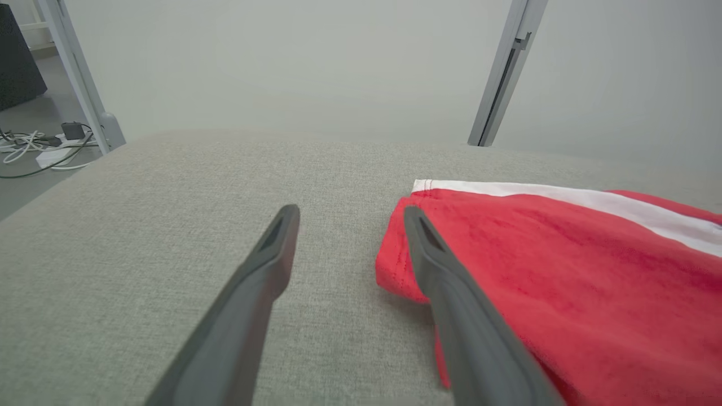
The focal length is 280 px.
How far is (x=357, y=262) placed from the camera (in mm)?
202

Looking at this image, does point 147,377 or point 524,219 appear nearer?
point 147,377

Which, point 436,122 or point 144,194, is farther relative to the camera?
point 436,122

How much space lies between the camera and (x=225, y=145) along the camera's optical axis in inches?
14.22

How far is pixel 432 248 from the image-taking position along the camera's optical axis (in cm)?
8.4

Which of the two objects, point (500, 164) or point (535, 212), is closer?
point (535, 212)

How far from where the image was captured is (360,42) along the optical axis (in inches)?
23.24

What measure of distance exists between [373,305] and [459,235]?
2.81 inches

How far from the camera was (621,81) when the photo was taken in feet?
1.917

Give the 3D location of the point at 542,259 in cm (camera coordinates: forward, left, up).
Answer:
(16.1, -10.9, -3.8)

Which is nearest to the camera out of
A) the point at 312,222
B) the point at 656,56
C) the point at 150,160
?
the point at 312,222

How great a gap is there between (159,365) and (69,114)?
1.692 metres

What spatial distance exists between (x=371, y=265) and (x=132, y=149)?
1.190 ft

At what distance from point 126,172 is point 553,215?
40.2cm

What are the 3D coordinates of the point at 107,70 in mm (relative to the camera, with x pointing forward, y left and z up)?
(666, 631, 316)

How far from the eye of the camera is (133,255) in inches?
7.81

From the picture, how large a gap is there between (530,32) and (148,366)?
2.491 ft

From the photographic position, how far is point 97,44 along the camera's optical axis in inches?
24.68

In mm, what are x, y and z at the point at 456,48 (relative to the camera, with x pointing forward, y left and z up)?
(586, -210, 317)

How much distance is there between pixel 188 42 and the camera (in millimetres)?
612

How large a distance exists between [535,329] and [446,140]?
25.07 inches

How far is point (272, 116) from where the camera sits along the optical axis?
703mm

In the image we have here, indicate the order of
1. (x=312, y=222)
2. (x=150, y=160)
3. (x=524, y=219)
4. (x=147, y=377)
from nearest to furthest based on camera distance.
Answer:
(x=147, y=377), (x=524, y=219), (x=312, y=222), (x=150, y=160)
